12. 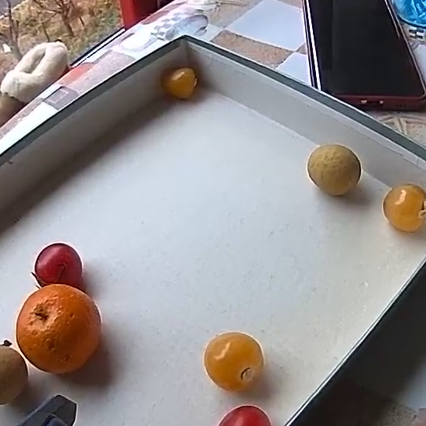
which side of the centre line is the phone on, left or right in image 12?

Right

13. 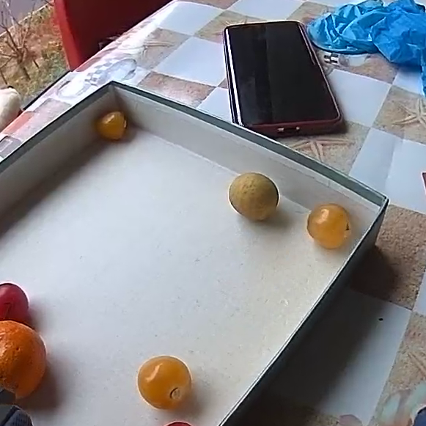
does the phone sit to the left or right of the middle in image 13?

Right

